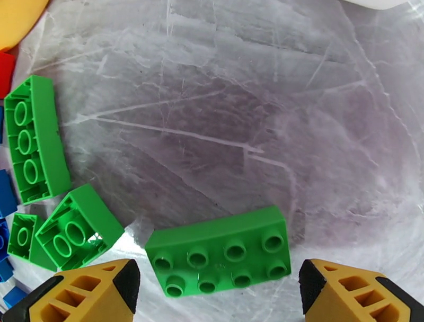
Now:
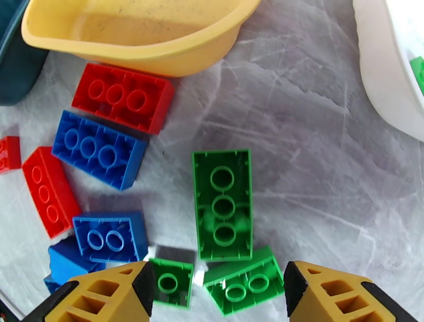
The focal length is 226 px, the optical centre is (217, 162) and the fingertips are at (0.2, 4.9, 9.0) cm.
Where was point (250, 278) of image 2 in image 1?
[66, 226]
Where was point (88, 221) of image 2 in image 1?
out of view
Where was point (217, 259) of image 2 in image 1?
[30, 202]
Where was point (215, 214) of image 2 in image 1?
[21, 151]
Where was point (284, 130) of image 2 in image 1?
[89, 43]
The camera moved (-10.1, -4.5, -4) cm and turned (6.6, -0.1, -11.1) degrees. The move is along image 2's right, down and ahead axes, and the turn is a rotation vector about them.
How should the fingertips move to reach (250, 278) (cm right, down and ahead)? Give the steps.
In image 1: (66, 226)
Lens distortion: too large to triangulate
Estimated depth ≈ 12.4 cm
Right of the camera ≈ 2.1 cm
Down from the camera ≈ 7.2 cm
Offset = (right, down, depth) - fingertips = (2.1, 7.2, 12.4) - (0.2, 4.9, 9.0) = (1.9, 2.3, 3.4) cm
Is that point where the fingertips would close? no
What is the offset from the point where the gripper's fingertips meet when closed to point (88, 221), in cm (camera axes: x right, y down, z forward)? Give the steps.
In image 1: out of view, so can't triangulate
Estimated depth ≈ 12.8 cm
Right of the camera ≈ -8.8 cm
Down from the camera ≈ 4.0 cm
Offset = (right, down, depth) - fingertips = (-8.8, 4.0, 12.8) - (0.2, 4.9, 9.0) = (-9.0, -0.9, 3.8) cm
Is that point where the fingertips would close? no
